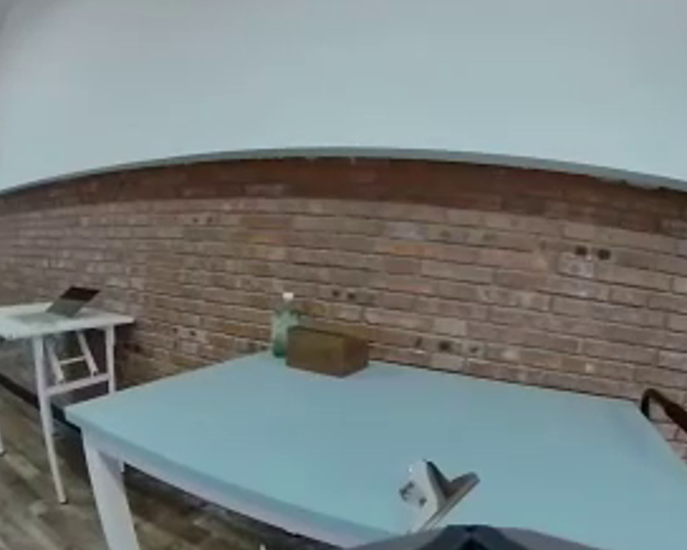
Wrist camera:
From the brown box at <329, 354> to the point at <599, 66> it is 3.6 ft.
Of the point at <122, 233> and the brown box at <329, 354>, the one nearer the lens is the brown box at <329, 354>.
The estimated depth of the point at <347, 190> from the camera is 4.3 ft.
As far as I can tell, the point at <213, 112> is 4.6 ft from the camera.
